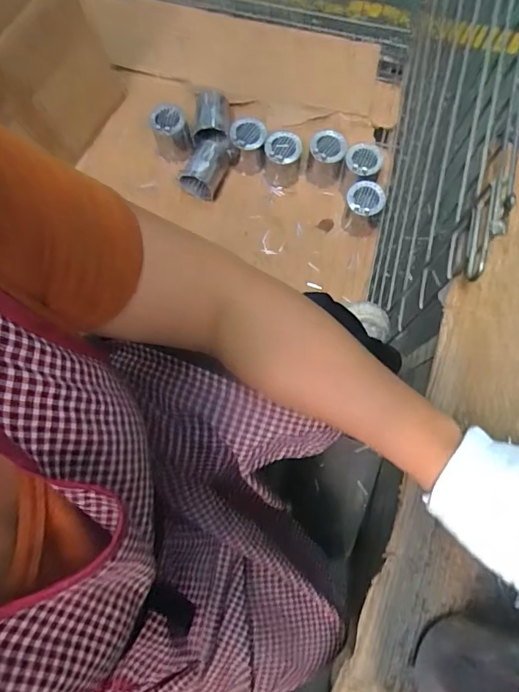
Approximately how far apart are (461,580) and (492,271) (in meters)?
0.288

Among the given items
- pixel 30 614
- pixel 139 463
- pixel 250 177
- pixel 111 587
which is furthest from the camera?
pixel 250 177

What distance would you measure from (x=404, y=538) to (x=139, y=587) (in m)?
0.235

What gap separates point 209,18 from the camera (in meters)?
1.305

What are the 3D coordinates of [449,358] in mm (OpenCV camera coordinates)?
(181, 12, 459)

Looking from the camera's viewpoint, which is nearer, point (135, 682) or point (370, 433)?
point (370, 433)

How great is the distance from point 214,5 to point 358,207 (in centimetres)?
76.4

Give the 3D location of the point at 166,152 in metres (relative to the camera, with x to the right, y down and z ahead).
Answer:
(-0.237, -0.492, 1.227)

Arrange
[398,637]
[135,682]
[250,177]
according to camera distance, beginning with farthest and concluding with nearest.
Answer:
1. [250,177]
2. [135,682]
3. [398,637]

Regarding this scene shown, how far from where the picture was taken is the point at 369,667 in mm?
400

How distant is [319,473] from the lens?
1.072m

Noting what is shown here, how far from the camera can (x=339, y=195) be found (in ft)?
3.988

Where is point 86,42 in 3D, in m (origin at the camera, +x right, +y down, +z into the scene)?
(-0.443, -0.780, 1.241)

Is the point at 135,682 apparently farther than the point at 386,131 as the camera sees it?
No

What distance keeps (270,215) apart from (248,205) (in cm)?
6.3

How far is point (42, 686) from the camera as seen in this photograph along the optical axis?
0.251m

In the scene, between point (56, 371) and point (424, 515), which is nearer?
point (56, 371)

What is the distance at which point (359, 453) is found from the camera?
109.8 cm

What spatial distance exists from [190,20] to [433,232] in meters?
1.088

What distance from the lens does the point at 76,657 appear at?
0.276 m

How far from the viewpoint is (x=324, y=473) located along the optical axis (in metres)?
1.073

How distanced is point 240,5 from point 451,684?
5.021 feet

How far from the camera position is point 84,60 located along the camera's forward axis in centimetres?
127.5
